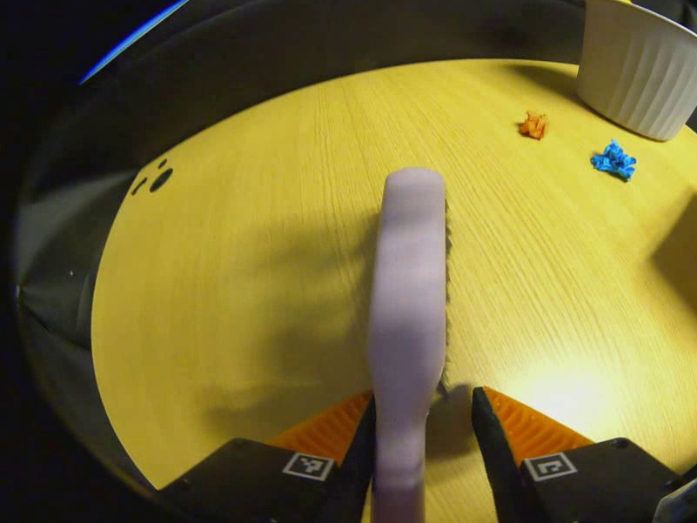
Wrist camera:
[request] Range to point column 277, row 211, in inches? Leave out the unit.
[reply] 9.4
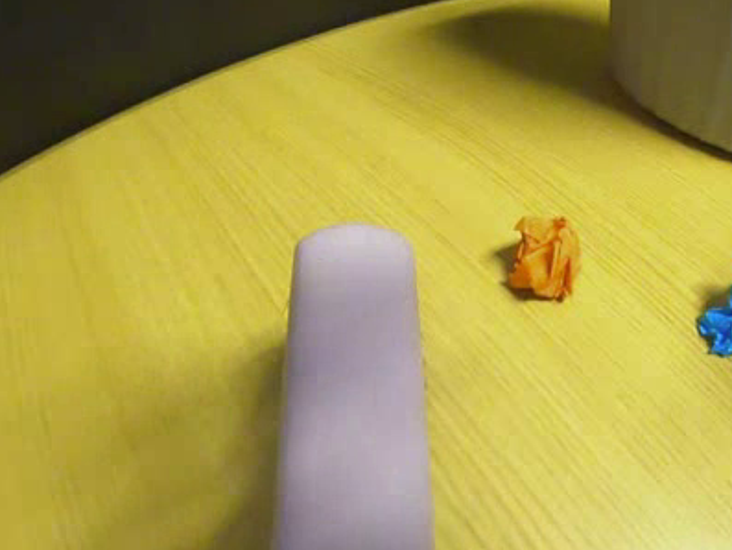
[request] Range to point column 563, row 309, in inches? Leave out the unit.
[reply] 8.6
